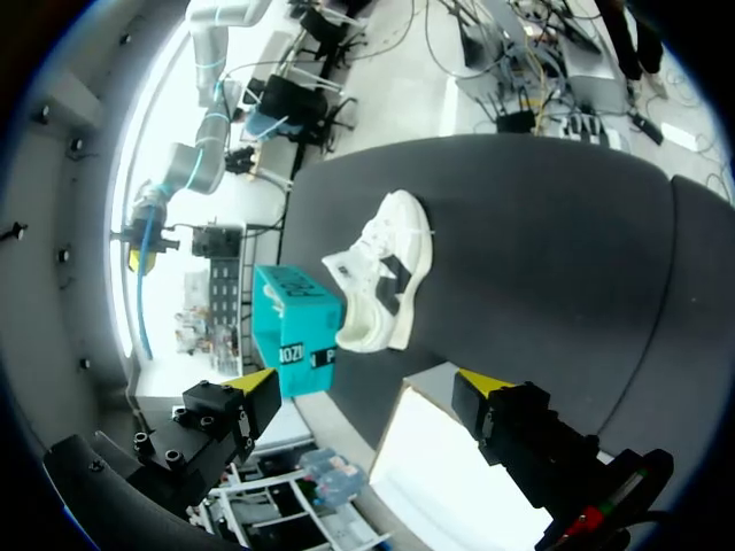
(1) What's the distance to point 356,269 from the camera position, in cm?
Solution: Relative to the camera, point 356,269 sits at a depth of 36.2 cm.
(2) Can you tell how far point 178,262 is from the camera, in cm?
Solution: Point 178,262 lies at roughly 246.9 cm from the camera.
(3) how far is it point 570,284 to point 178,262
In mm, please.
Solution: The distance separating point 570,284 and point 178,262 is roughly 3544 mm.
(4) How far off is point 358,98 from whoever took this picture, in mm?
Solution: The range from the camera to point 358,98 is 1927 mm.
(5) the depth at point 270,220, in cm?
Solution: Relative to the camera, point 270,220 sits at a depth of 303.0 cm.
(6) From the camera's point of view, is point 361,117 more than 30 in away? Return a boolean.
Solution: true
